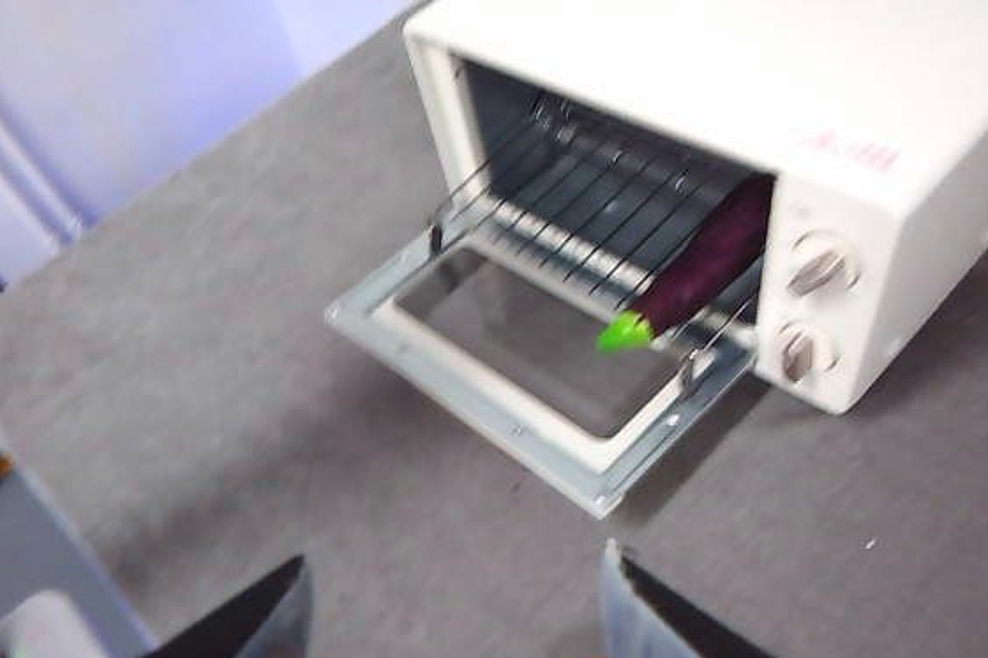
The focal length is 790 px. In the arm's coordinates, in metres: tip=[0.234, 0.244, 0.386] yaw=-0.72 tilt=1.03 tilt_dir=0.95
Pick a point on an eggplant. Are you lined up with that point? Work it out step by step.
Eggplant: pixel (726, 246)
Where the gripper would land if it went straight down: below the image
Gap right in the image: about 0.130 m
Gap up in the image: about 0.328 m
Image right, in the arm's axes = (cos(yaw), sin(yaw)) = (cos(-0.72), sin(-0.72)) = (0.752, -0.659)
Image up, in the arm's axes = (-sin(yaw), cos(yaw)) = (0.659, 0.752)
Move = gap right * image right + gap up * image up = 0.130 * (0.752, -0.659) + 0.328 * (0.659, 0.752) = (0.314, 0.161) m
Goal = tip + move = (0.234, 0.244) + (0.314, 0.161) = (0.548, 0.405) m
Distance to move = sqrt(0.314^2 + 0.161^2) = 0.353 m
Lined up (within 0.02 m)? 0.353 >= 0.02, so no
